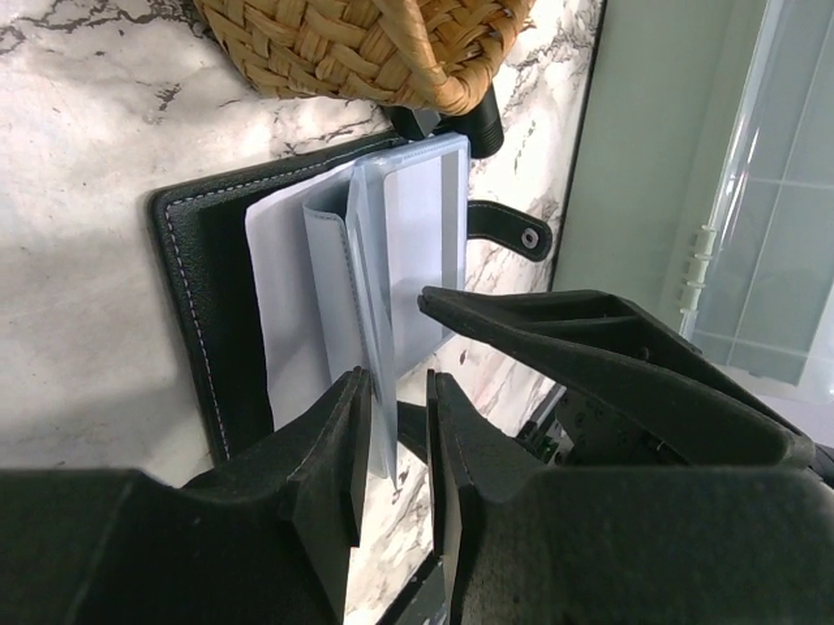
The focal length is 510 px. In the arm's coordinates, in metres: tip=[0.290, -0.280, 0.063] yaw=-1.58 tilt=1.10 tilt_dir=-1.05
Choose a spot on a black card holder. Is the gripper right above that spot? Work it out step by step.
Black card holder: at (198, 215)
Going straight down, the gripper lands at: (290, 350)
Offset right in the picture ≈ -0.025 m
Offset up in the picture ≈ 0.050 m
Picture right, in the arm's axes = (cos(yaw), sin(yaw)) = (cos(-1.58), sin(-1.58)) = (-0.009, -1.000)
Picture up, in the arm's axes = (-sin(yaw), cos(yaw)) = (1.000, -0.009)
Move = offset right × picture right + offset up × picture up = -0.025 × (-0.009, -1.000) + 0.050 × (1.000, -0.009) = (0.050, 0.025) m
New position = tip + move = (0.290, -0.280) + (0.050, 0.025) = (0.340, -0.255) m
Distance to move = √(0.050² + 0.025²) = 0.056 m
Lined up (within 0.02 m)? 0.056 ≥ 0.02, so no
